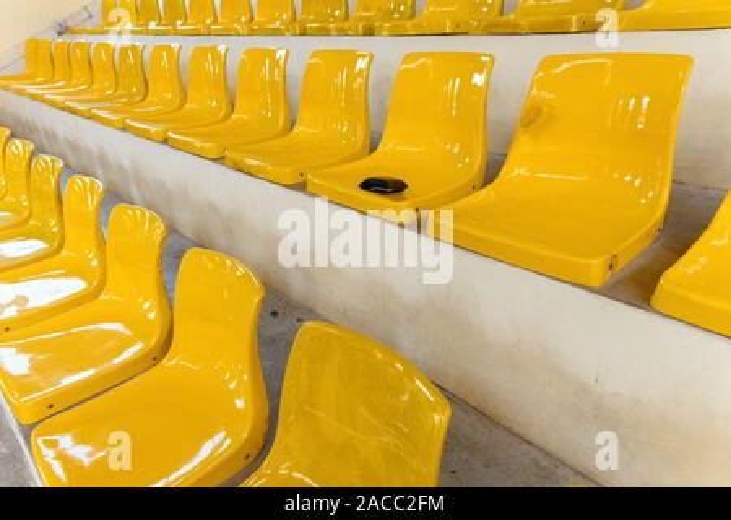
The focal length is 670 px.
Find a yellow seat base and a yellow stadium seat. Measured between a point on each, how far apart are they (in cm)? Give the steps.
Yellow seat base: pixel (536, 25), depth ~ 182.6 cm
Yellow stadium seat: pixel (582, 168), depth ~ 148.9 cm
Difference in the image plane ~ 43.9 cm
Depth difference = 182.6 - 148.9 = 33.7 cm
Distance = sqrt(difference in the image plane**2 + depth difference**2) = sqrt(43.9**2 + 33.7**2) = 55.3 cm
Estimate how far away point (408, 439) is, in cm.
99.5
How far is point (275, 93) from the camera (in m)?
2.430
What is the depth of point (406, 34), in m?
2.179
